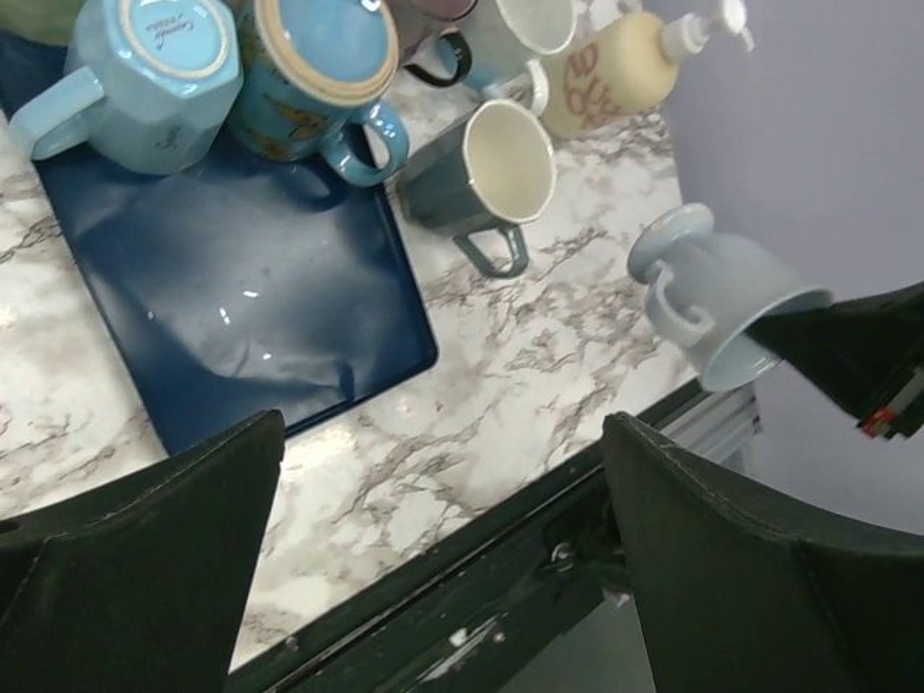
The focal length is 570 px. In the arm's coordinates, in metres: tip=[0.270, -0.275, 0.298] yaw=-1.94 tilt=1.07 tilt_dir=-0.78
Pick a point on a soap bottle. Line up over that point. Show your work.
Soap bottle: pixel (621, 71)
Spot straight below the gripper: (208, 403)
Error right in the picture ≈ 0.288 m
Error up in the picture ≈ 0.273 m
Picture right, in the arm's axes = (cos(yaw), sin(yaw)) = (cos(-1.94), sin(-1.94)) = (-0.361, -0.933)
Picture up, in the arm's axes = (-sin(yaw), cos(yaw)) = (0.933, -0.361)
Move = error right * picture right + error up * picture up = 0.288 * (-0.361, -0.933) + 0.273 * (0.933, -0.361) = (0.151, -0.367) m
Target = tip + move = (0.270, -0.275) + (0.151, -0.367) = (0.421, -0.642) m
Length of the move = sqrt(0.151^2 + (-0.367)^2) = 0.397 m
Lined up before moving (within 0.02 m)? 0.397 >= 0.02, so no
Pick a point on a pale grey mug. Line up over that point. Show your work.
Pale grey mug: pixel (713, 282)
Spot straight below the gripper: (208, 403)
Error right in the picture ≈ 0.214 m
Error up in the picture ≈ 0.069 m
Picture right, in the arm's axes = (cos(yaw), sin(yaw)) = (cos(-1.94), sin(-1.94)) = (-0.361, -0.933)
Picture up, in the arm's axes = (-sin(yaw), cos(yaw)) = (0.933, -0.361)
Move = error right * picture right + error up * picture up = 0.214 * (-0.361, -0.933) + 0.069 * (0.933, -0.361) = (-0.013, -0.225) m
Target = tip + move = (0.270, -0.275) + (-0.013, -0.225) = (0.257, -0.500) m
Length of the move = sqrt((-0.013)^2 + (-0.225)^2) = 0.225 m
Lined up before moving (within 0.02 m)? 0.225 >= 0.02, so no
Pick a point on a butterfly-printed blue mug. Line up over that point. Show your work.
Butterfly-printed blue mug: pixel (319, 58)
Spot straight below the gripper: (208, 403)
Error right in the picture ≈ 0.026 m
Error up in the picture ≈ 0.188 m
Picture right, in the arm's axes = (cos(yaw), sin(yaw)) = (cos(-1.94), sin(-1.94)) = (-0.361, -0.933)
Picture up, in the arm's axes = (-sin(yaw), cos(yaw)) = (0.933, -0.361)
Move = error right * picture right + error up * picture up = 0.026 * (-0.361, -0.933) + 0.188 * (0.933, -0.361) = (0.166, -0.092) m
Target = tip + move = (0.270, -0.275) + (0.166, -0.092) = (0.436, -0.367) m
Length of the move = sqrt(0.166^2 + (-0.092)^2) = 0.190 m
Lined up before moving (within 0.02 m)? 0.190 >= 0.02, so no
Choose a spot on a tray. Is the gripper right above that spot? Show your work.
Tray: pixel (251, 285)
Spot straight below the gripper: (208, 403)
Error right in the picture ≈ 0.026 m
Error up in the picture ≈ 0.082 m
Picture right, in the arm's axes = (cos(yaw), sin(yaw)) = (cos(-1.94), sin(-1.94)) = (-0.361, -0.933)
Picture up, in the arm's axes = (-sin(yaw), cos(yaw)) = (0.933, -0.361)
Move = error right * picture right + error up * picture up = 0.026 * (-0.361, -0.933) + 0.082 * (0.933, -0.361) = (0.067, -0.054) m
Target = tip + move = (0.270, -0.275) + (0.067, -0.054) = (0.337, -0.329) m
Length of the move = sqrt(0.067^2 + (-0.054)^2) = 0.086 m
Lined up (within 0.02 m)? 0.086 >= 0.02, so no
